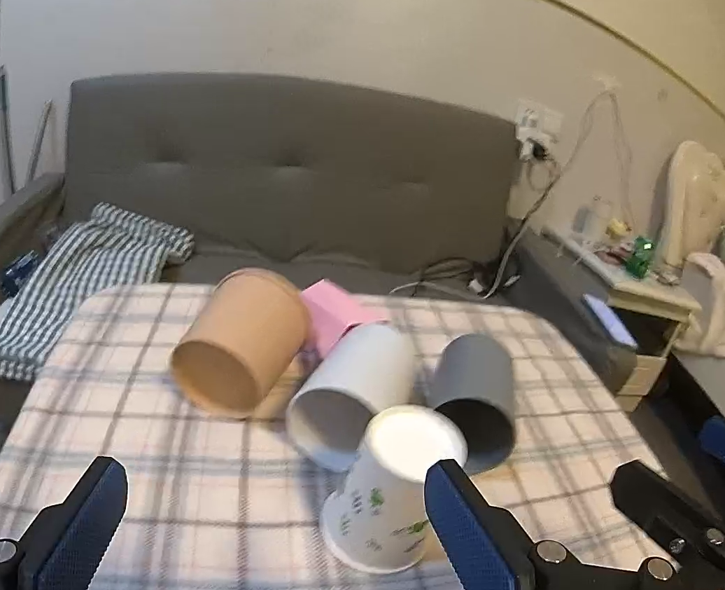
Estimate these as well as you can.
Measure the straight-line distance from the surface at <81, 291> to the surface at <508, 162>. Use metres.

My estimate is 1.039 metres.

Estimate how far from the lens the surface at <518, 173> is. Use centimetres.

Estimated at 120.5 centimetres.

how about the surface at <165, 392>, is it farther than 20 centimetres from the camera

yes

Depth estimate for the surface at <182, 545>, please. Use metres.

The depth is 0.199 metres.

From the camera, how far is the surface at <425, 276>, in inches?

It's roughly 42.7 inches from the lens.

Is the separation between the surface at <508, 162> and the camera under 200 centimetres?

yes

